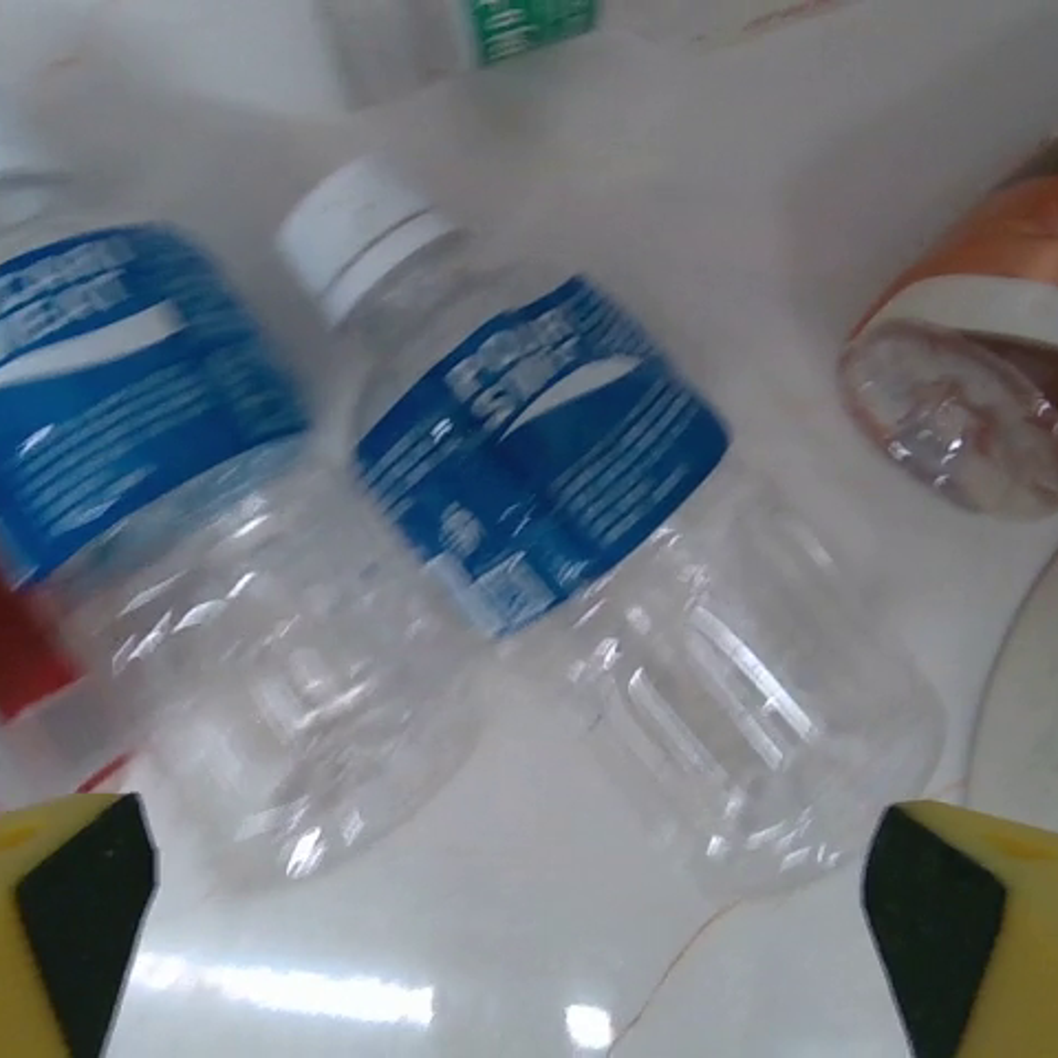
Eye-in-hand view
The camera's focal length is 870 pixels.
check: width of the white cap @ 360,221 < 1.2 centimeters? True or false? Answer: False
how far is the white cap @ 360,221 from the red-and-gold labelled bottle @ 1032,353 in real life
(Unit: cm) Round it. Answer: 12
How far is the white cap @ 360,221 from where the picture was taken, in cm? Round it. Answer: 16
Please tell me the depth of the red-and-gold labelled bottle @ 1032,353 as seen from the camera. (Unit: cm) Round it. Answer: 15
